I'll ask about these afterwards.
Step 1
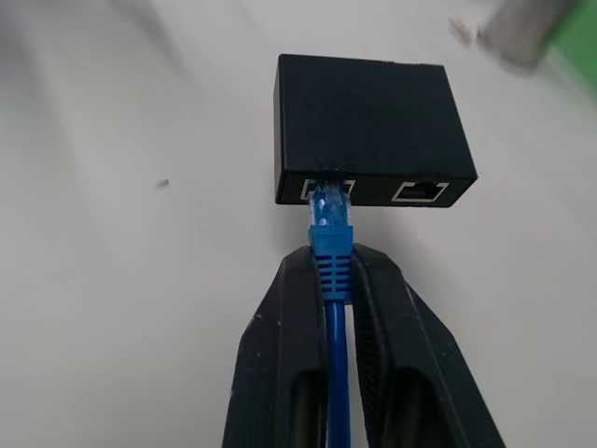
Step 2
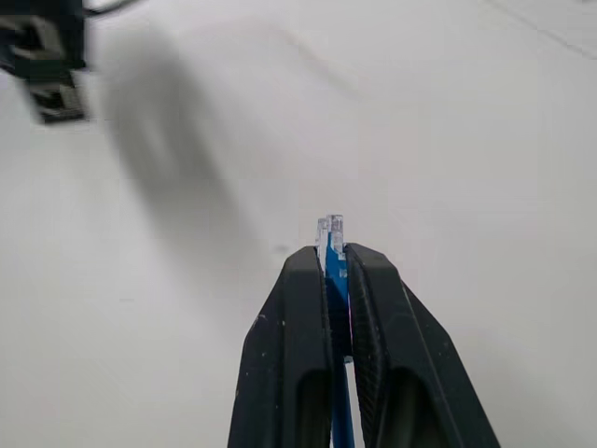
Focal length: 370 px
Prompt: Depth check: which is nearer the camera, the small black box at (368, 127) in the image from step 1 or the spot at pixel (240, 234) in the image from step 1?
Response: small black box at (368, 127) in the image from step 1

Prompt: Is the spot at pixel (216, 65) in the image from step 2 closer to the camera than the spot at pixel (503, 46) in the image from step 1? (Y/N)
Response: Y

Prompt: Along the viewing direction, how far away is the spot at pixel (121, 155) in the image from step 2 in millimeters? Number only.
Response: 224

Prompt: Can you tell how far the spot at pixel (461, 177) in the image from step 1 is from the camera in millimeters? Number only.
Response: 104

